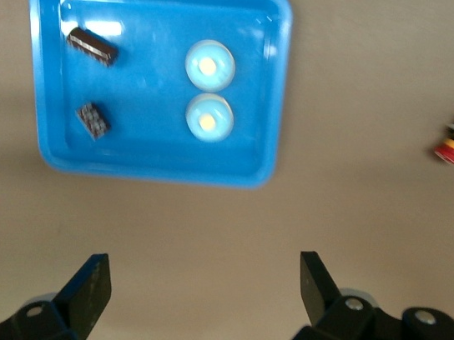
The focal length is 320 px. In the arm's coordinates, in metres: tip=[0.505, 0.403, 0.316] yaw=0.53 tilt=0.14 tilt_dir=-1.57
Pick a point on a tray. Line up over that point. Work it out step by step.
Tray: at (153, 18)
Spot straight below the gripper: (232, 131)
Offset right in the picture ~ -0.107 m
Offset up in the picture ~ 0.156 m
Picture right, in the arm's axes = (cos(yaw), sin(yaw)) = (cos(0.53), sin(0.53)) = (0.863, 0.506)
Picture up, in the arm's axes = (-sin(yaw), cos(yaw)) = (-0.506, 0.863)
Move = offset right * picture right + offset up * picture up = -0.107 * (0.863, 0.506) + 0.156 * (-0.506, 0.863) = (-0.171, 0.080) m
Target = tip + move = (0.505, 0.403) + (-0.171, 0.080) = (0.334, 0.483) m
Distance to move = sqrt((-0.171)**2 + 0.080**2) = 0.189 m
Already lined up (within 0.02 m)? 0.189 >= 0.02, so no
